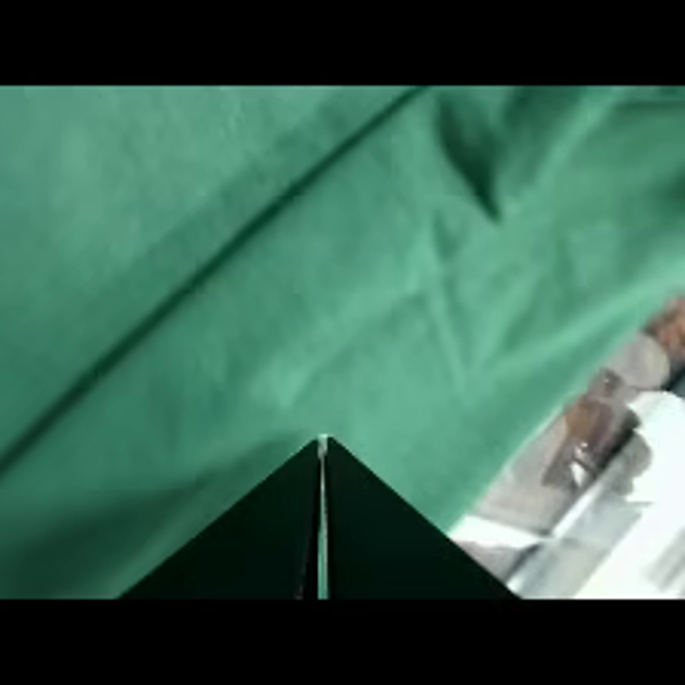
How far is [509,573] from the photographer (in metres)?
0.320

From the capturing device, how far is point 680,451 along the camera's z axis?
365mm

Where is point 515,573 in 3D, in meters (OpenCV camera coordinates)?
(0.086, 0.096, 0.322)

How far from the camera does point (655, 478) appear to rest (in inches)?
14.26

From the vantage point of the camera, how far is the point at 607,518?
0.349 metres

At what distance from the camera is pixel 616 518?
1.160ft

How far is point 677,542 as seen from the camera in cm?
40.1

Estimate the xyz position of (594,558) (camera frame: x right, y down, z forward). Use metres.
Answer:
(0.133, 0.098, 0.354)

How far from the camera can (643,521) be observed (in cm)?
36.9

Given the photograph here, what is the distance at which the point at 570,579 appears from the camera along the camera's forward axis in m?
0.348

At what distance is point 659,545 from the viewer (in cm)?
38.9
